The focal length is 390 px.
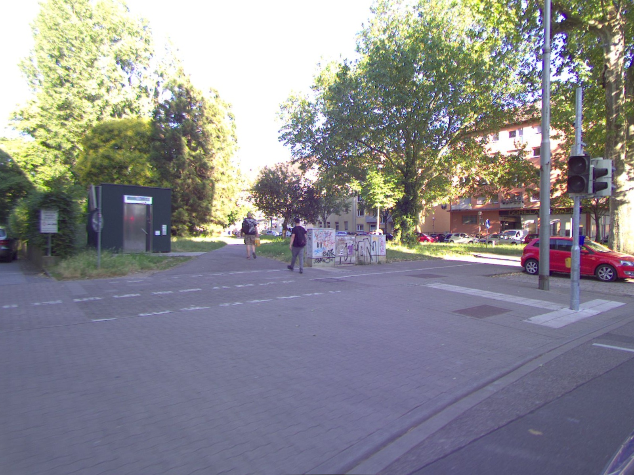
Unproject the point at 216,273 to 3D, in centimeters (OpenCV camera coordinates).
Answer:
(-302, 104, 1199)

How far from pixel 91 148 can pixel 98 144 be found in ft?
2.35

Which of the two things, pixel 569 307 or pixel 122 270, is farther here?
pixel 122 270

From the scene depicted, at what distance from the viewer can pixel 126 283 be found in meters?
9.95

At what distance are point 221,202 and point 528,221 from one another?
129 feet

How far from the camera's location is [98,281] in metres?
10.2

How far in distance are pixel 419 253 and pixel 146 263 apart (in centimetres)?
1358

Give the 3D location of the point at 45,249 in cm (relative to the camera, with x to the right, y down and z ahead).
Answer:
(-1026, 46, 1532)

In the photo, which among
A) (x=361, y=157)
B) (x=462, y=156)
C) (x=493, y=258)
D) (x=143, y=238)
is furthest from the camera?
(x=361, y=157)

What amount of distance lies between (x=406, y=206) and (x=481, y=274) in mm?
25908

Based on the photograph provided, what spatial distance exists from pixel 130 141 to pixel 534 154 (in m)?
47.1

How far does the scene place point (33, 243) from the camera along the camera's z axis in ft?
45.2

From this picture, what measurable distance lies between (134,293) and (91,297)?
0.81m

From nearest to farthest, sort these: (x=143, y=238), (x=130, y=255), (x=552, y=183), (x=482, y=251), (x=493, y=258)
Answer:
(x=552, y=183) → (x=130, y=255) → (x=143, y=238) → (x=493, y=258) → (x=482, y=251)

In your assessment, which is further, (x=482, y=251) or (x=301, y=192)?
(x=301, y=192)

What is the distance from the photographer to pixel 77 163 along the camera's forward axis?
35.2 meters

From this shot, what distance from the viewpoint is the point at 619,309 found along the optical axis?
26.1 ft

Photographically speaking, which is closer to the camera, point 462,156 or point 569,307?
point 569,307

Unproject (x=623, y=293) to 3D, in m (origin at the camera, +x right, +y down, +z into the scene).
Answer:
(7.94, 1.41, 9.88)

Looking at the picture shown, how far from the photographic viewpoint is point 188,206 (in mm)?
34766

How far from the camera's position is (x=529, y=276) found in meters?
13.4

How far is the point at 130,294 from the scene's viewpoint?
8.57m

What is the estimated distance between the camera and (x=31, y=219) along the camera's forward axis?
13.4 meters
